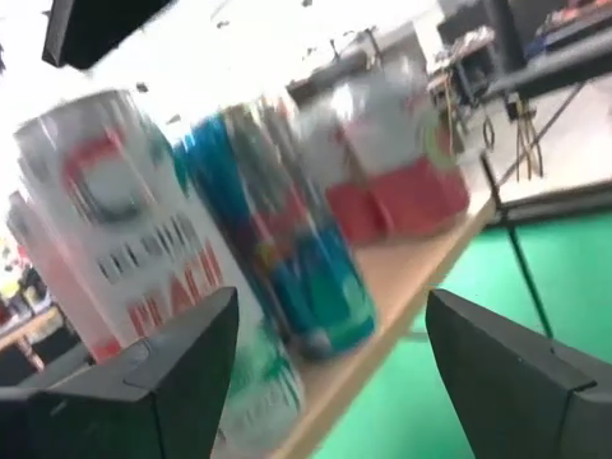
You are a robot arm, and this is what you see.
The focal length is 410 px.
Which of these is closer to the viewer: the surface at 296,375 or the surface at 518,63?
surface at 296,375

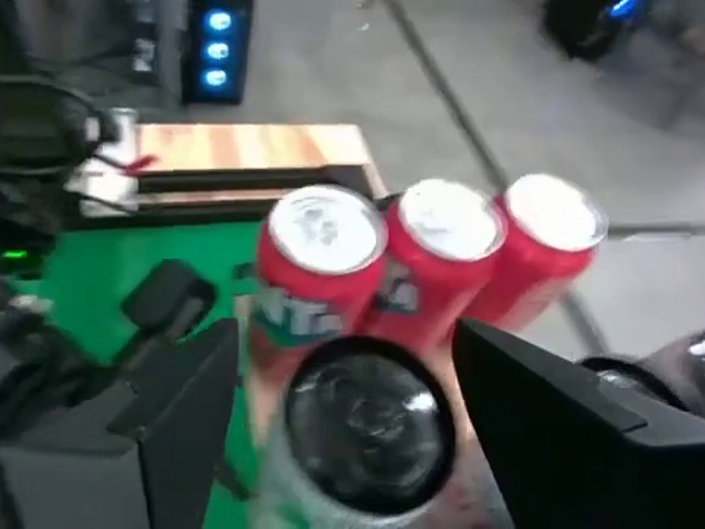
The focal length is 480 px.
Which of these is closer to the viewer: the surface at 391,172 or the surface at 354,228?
surface at 354,228

